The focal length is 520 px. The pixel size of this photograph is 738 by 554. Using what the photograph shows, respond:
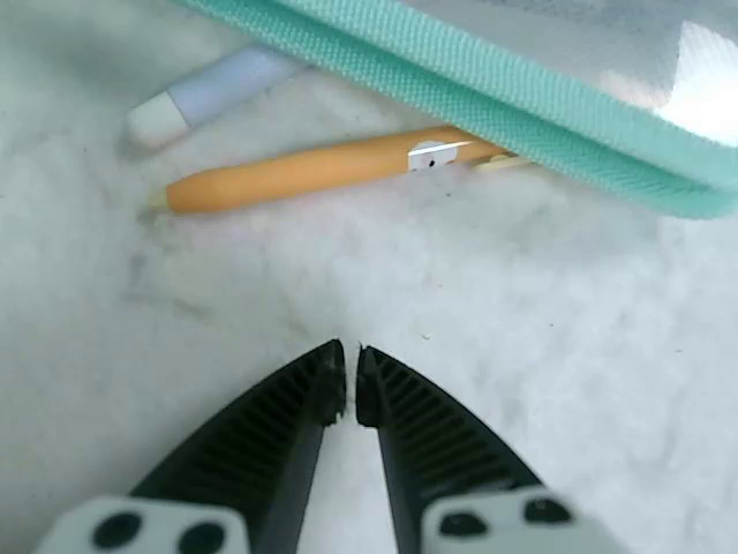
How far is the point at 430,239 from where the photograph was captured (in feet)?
0.487

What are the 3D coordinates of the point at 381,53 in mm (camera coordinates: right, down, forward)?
(0, -55, 128)

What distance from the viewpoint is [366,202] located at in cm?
14.8

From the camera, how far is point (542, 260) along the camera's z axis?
150mm

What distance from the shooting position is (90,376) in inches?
5.36

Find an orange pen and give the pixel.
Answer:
[313, 170]

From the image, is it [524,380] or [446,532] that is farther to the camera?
[524,380]

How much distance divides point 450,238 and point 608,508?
86 millimetres

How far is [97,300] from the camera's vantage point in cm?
13.8

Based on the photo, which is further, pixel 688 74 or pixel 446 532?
pixel 688 74

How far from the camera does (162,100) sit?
137 mm

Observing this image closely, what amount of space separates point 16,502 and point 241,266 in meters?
0.082

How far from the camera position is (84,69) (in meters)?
0.144

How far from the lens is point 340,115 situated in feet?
0.491

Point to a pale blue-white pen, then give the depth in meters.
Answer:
(209,94), 0.138 meters

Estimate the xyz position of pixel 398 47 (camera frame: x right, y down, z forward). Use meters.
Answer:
(0.004, -0.053, 0.120)

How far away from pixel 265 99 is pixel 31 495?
0.397ft

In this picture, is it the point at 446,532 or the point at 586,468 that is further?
the point at 586,468

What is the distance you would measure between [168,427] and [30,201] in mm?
71
